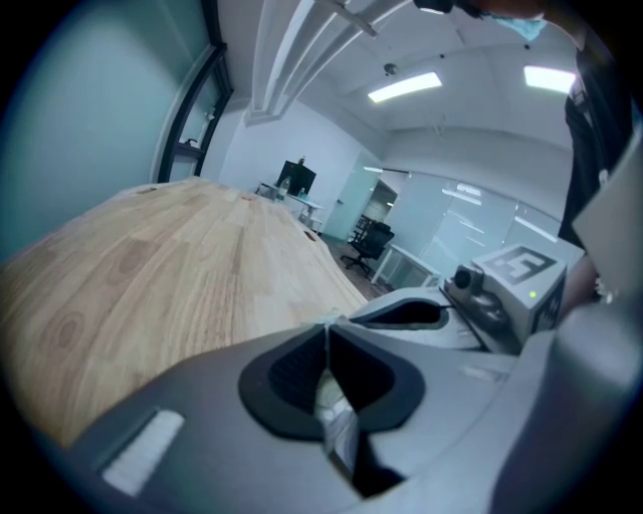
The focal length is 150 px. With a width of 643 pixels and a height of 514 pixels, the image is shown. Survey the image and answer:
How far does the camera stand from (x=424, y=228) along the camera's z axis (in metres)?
2.631

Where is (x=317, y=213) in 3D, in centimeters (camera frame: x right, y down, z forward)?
(-12.8, -94.1, 365.5)

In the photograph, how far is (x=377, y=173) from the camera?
3828mm

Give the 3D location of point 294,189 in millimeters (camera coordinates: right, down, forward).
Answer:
(-457, -1007, 2321)

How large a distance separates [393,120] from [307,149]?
7.567 ft

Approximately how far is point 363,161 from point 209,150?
338.0cm

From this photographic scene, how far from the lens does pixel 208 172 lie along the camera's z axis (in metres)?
1.535

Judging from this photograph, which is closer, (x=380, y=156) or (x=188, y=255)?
(x=188, y=255)

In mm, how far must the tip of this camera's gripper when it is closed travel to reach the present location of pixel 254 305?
148

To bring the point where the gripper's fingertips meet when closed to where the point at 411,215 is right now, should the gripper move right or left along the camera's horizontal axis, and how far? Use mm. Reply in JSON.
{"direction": "right", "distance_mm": 1862}

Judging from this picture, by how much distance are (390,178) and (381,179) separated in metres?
0.314

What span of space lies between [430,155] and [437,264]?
7.836 ft

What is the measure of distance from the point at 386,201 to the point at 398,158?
3.889 ft

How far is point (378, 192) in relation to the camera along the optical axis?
13.151 ft

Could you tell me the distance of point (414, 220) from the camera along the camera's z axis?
2.839 metres

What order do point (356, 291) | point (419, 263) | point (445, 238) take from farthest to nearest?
point (445, 238) → point (419, 263) → point (356, 291)

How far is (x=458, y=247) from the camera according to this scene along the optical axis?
2067mm

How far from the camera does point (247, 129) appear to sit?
2175 mm

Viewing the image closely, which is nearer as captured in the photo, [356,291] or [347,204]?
[356,291]

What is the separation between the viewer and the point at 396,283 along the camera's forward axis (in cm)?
288.3

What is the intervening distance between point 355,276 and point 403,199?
2123 millimetres

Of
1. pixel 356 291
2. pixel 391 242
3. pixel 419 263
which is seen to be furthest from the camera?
pixel 391 242

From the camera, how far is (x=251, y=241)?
0.383 metres

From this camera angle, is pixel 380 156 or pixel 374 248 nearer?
pixel 374 248

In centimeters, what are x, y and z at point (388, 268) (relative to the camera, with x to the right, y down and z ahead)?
(136.9, 36.1, 302.8)

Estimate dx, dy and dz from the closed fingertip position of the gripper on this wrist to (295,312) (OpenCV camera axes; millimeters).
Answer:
(-52, 45, 121)

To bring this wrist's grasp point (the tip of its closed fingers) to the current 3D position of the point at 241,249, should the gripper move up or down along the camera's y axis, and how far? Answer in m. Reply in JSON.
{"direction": "up", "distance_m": 0.058}
